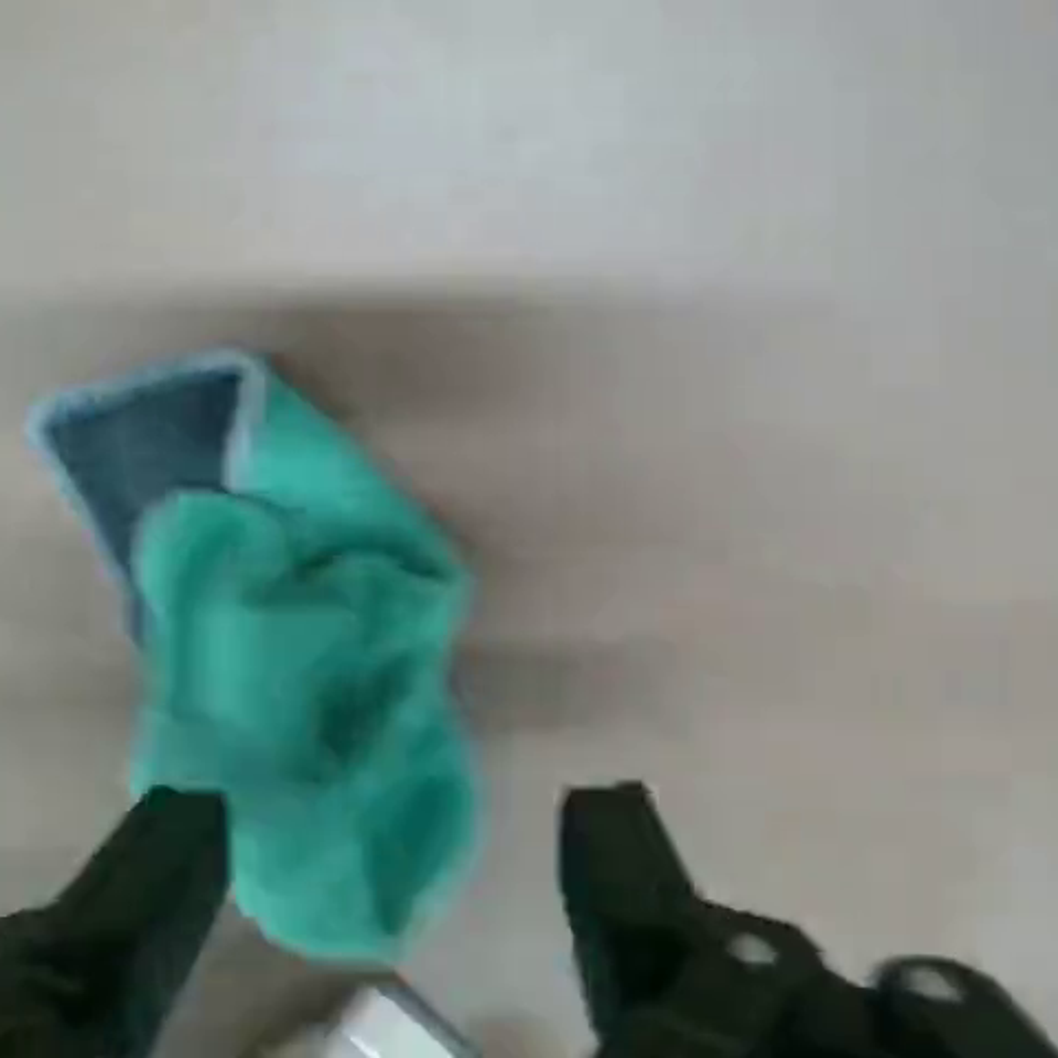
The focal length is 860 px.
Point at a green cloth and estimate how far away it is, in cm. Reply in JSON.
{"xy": [303, 594], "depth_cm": 19.4}
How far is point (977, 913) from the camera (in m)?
0.263
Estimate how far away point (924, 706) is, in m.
0.237
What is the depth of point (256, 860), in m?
0.197
